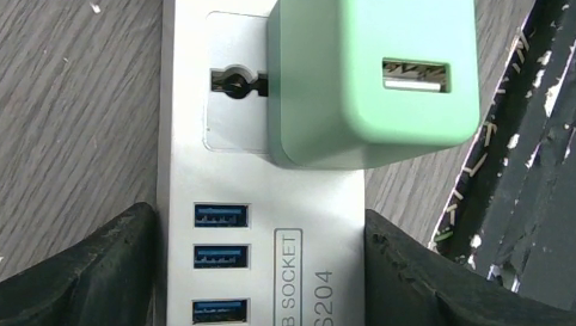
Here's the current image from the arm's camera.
Q: Out of the spot at (350,141) and the spot at (320,232), which is closer in? Reply in plain English.
A: In this photo, of the spot at (350,141) and the spot at (320,232), the one closer to the camera is the spot at (350,141).
Q: In this photo, does the spot at (219,311) lie less than 0.2 m from the point the shot was taken from?
A: yes
Q: How much farther off is the spot at (54,127) than the spot at (173,177)? Reply in plain English.
A: The spot at (54,127) is more remote from the camera than the spot at (173,177) by 0.033 m.
Q: What's the camera's distance to the spot at (314,87)? Reply in plain English.
A: The distance from the camera to the spot at (314,87) is 0.092 m.
Q: Give the depth of the spot at (334,51) relative to the camera. Reply in plain English.
A: From where the picture was taken, the spot at (334,51) is about 0.085 m away.
Q: distance the spot at (314,87) and the spot at (334,51)
Reply in plain English.
A: In the real scene, the spot at (314,87) and the spot at (334,51) are separated by 0.009 m, point to point.
